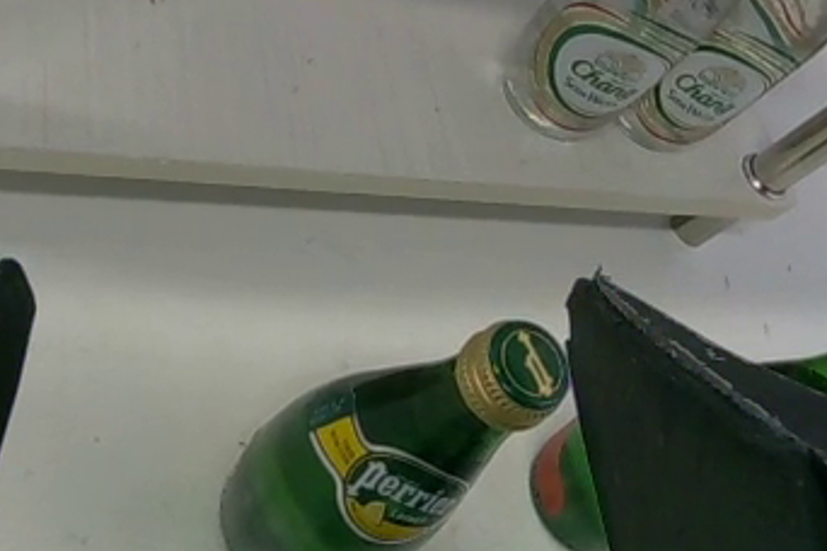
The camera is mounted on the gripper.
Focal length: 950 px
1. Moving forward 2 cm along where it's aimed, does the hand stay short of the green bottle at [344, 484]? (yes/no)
yes
